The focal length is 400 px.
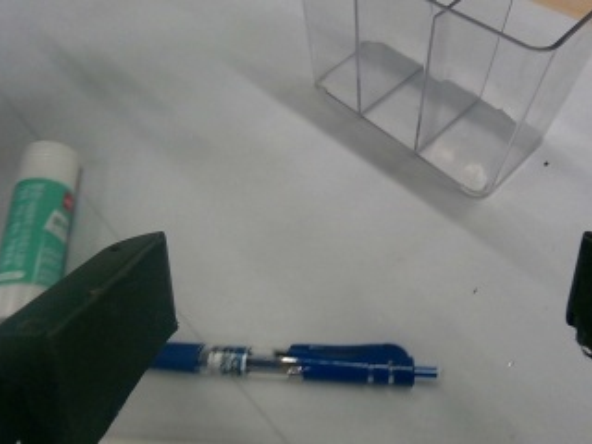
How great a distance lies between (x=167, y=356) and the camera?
167 millimetres

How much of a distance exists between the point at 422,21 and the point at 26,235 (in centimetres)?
19.5

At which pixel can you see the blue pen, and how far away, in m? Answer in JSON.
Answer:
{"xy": [311, 361], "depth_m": 0.158}

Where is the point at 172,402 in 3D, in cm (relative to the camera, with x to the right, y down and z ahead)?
(-4.9, 7.3, 16.7)

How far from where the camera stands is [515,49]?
5.25 inches

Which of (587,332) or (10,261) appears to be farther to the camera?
(10,261)

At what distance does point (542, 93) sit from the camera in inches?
5.75

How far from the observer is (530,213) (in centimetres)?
18.3

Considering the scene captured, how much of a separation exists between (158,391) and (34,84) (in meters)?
0.24

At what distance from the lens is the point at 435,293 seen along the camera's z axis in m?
0.17

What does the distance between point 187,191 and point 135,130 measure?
2.45 inches

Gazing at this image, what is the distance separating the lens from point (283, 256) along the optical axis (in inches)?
7.58

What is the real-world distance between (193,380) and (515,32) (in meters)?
0.28

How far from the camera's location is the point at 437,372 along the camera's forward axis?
14.9 centimetres

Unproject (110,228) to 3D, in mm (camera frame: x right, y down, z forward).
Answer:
(-95, 3, 216)

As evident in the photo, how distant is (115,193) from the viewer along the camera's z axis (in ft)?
0.75

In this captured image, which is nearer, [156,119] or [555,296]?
[555,296]

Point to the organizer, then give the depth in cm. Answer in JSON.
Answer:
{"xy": [454, 84], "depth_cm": 16.2}

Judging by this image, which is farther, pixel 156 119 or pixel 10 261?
pixel 156 119
